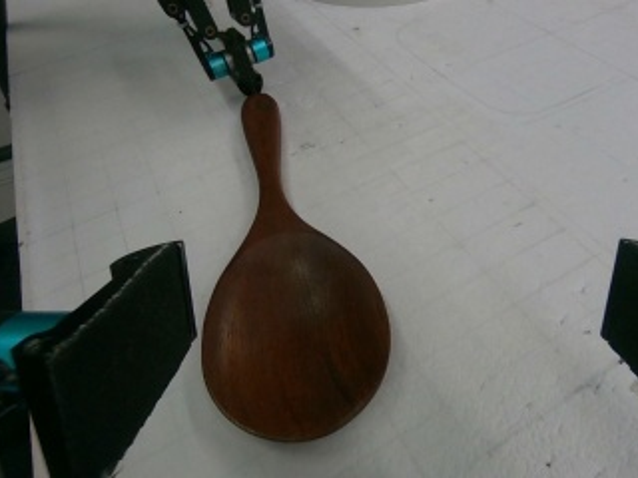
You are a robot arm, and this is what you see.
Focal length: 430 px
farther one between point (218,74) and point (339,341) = Point (218,74)
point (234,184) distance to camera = 24.7 centimetres
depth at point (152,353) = 7.9 centimetres
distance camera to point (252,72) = 27.9 centimetres
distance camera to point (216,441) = 16.2 centimetres
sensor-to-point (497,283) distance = 18.8 centimetres
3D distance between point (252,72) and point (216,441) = 21.6 centimetres
